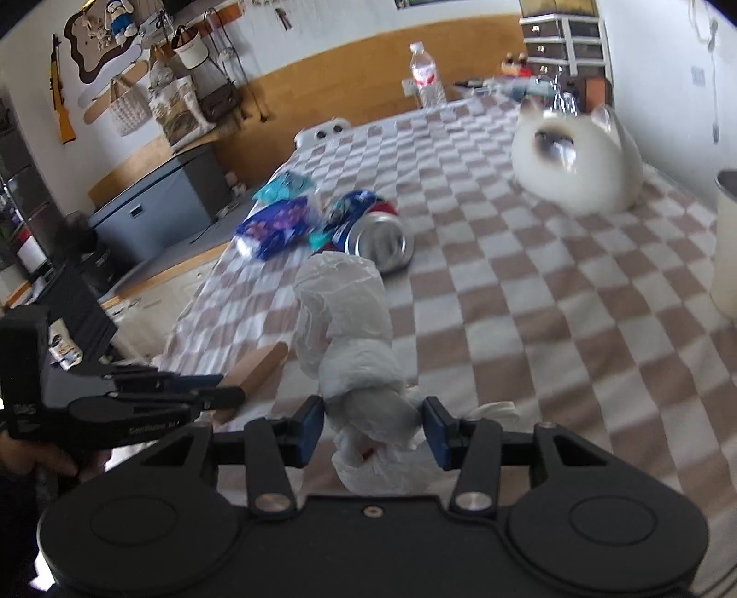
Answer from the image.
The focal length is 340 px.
**Estimate the distance from the camera to the crumpled white plastic bag at pixel [346, 322]. No need to be exact.**
144 mm.

**From the spot at [106, 181], how far is the crumpled white plastic bag at pixel [346, 322]? No need to be exact.**
2315 mm.

**Estimate, in the real 3D scene, the distance from the spot at [406, 146] to the spot at [404, 121]. No need to be exact.**
166 mm.

**Pick the nearer of the spot at [307, 287] and the spot at [406, 146].**
The spot at [307, 287].

**Depth estimate for the spot at [404, 121], please. No need to be exact.**
745 mm.

